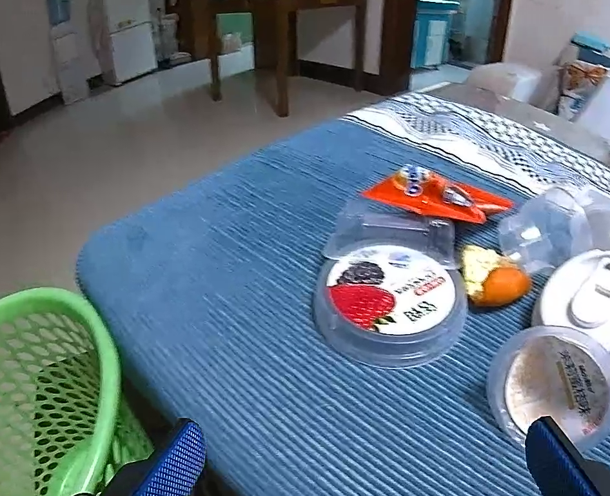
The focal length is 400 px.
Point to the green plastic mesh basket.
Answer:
[2, 387]

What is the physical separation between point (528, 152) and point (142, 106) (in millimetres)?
3155

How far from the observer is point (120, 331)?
0.238 metres

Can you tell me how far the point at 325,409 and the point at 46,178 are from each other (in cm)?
261.3

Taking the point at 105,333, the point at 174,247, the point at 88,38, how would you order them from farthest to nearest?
the point at 88,38
the point at 174,247
the point at 105,333

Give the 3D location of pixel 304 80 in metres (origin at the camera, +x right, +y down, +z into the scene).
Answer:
(-0.043, -1.345, 3.009)

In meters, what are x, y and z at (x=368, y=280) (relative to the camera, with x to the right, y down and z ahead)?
(0.036, 0.019, 0.225)

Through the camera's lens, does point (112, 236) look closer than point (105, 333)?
No

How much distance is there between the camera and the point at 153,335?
0.234 metres

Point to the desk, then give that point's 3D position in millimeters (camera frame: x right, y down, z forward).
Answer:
[247, 336], at (-34, 51, 229)

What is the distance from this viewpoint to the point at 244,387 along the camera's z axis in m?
0.202

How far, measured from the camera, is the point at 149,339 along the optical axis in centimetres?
23.1

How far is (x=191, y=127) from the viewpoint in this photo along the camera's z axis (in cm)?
239.0

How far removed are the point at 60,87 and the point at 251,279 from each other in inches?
179.31

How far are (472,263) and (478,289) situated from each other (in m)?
0.020

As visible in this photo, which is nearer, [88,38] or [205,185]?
[205,185]

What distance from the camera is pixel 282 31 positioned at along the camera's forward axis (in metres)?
2.058

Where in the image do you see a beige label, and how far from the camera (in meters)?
(553, 381), 0.150 meters

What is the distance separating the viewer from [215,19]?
2.446 metres

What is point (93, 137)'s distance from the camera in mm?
2555
